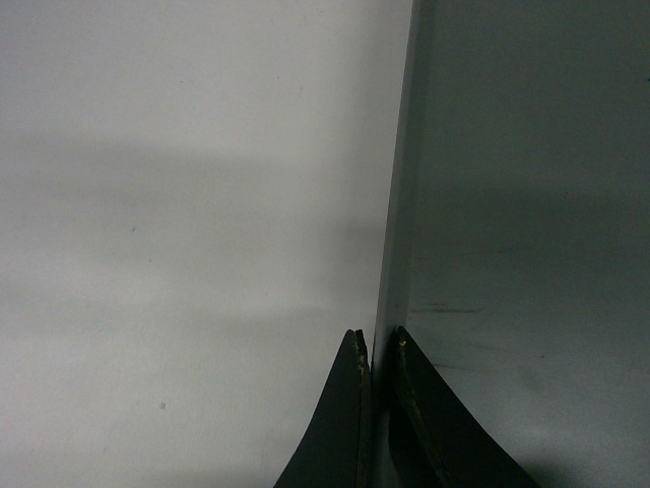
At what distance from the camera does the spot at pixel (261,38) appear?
Estimated at 142 millimetres.

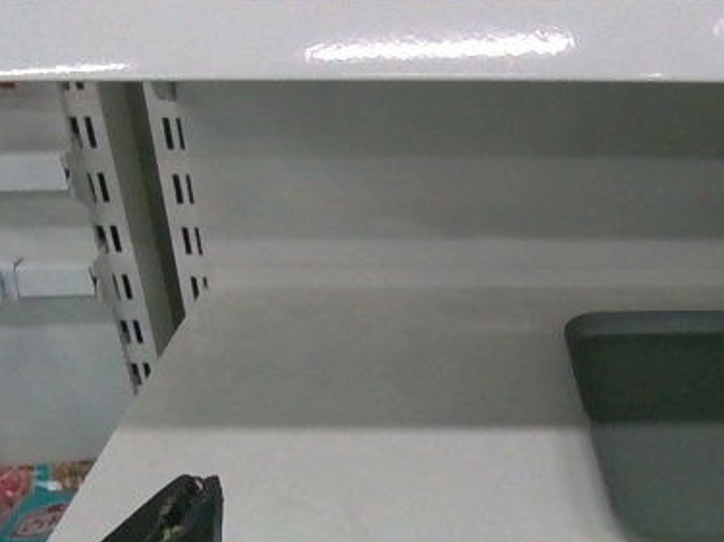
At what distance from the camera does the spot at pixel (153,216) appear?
Estimated at 725 millimetres.

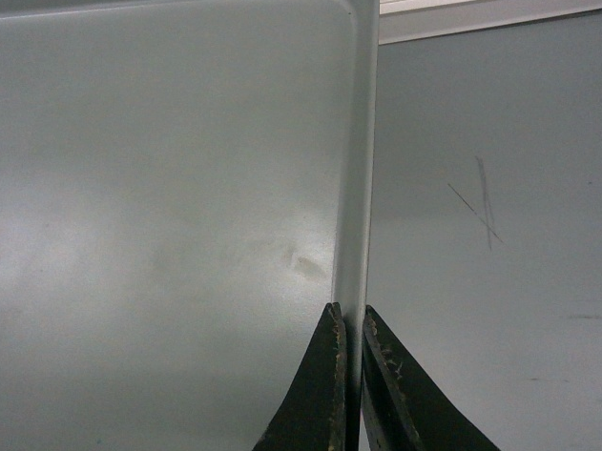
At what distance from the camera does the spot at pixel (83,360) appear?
Estimated at 115 millimetres.

